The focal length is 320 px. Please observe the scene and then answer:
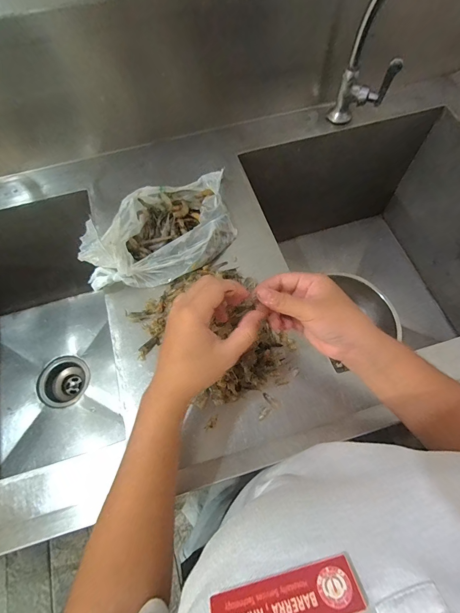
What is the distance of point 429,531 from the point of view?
16.7 cm

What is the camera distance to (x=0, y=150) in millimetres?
517

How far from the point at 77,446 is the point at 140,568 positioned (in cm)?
48.3

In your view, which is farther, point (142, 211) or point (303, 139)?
point (303, 139)

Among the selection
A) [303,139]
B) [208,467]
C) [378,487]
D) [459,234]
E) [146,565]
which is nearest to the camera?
[378,487]

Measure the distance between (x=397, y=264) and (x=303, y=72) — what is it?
0.491 metres

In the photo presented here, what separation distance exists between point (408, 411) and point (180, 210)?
383mm

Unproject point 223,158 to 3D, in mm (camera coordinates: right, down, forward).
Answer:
(-12, -253, 555)

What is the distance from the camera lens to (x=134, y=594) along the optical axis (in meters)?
0.237

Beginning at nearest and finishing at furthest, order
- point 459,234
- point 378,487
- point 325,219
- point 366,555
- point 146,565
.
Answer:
point 366,555
point 378,487
point 146,565
point 459,234
point 325,219

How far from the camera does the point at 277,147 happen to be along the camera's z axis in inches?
22.99

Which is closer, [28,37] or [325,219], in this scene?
[28,37]

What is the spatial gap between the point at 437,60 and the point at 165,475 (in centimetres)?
83.2

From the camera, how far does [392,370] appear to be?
29.8cm

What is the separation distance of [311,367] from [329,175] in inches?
19.74

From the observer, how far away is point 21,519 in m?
0.336

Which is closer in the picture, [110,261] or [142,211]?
[110,261]

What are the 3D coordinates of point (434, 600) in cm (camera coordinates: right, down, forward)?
(8.7, 12.5, 13.8)

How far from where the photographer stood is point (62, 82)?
469mm

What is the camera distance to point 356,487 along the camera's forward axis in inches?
8.10

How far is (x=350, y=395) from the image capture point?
388 mm

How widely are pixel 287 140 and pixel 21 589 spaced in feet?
5.107

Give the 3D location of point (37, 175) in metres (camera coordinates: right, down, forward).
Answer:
(-0.327, -0.222, 0.547)
